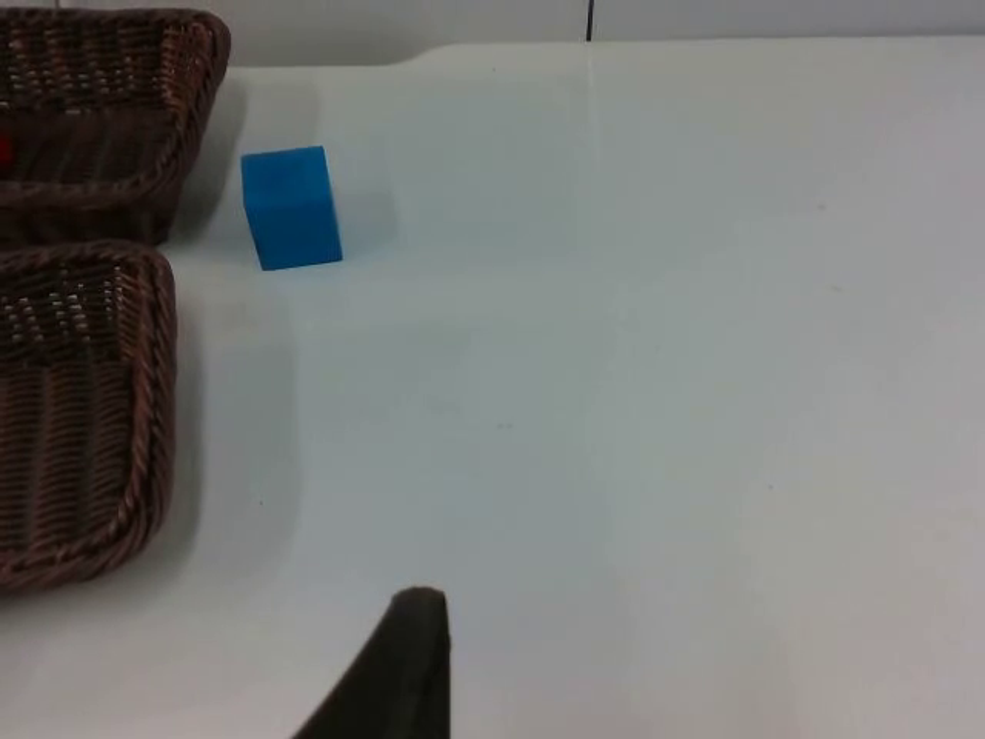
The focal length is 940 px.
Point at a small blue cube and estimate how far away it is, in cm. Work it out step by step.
Position in the image: (288, 207)
Edge pixels: (280, 151), (298, 265)
Apparent span = √((298 - 280)² + (265 - 151)²) = 115 px
Physical span ≈ 6.7 cm
Depth = focal length · physical span / apparent span = 940 · 6.7 / 115 = 54.8 cm
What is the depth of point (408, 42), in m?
0.72
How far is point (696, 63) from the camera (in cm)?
70.1
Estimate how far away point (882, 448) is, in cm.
47.3
